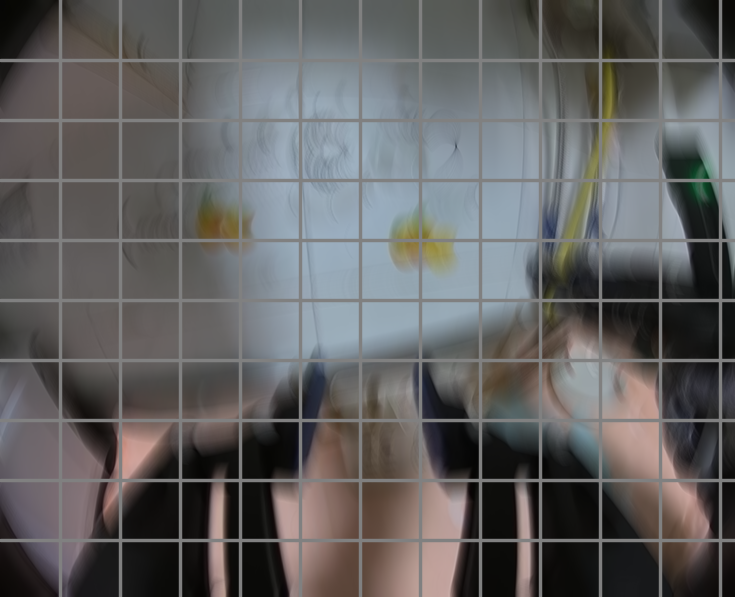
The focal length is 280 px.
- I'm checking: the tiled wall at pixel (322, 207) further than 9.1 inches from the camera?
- yes
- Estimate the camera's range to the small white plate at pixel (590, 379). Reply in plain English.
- 17.1 inches or so.
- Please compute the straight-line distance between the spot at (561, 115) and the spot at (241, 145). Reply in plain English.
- Close to 17.2 inches.
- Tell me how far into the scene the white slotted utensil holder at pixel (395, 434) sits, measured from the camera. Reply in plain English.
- 10.8 inches.
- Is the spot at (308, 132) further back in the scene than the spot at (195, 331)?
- no
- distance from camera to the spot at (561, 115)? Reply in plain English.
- Estimated at 11.2 inches.
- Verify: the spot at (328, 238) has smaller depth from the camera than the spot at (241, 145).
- no
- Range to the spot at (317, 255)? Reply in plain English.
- It's 12.7 inches away.
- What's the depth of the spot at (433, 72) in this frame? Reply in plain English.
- The spot at (433, 72) sits about 10.4 inches away.
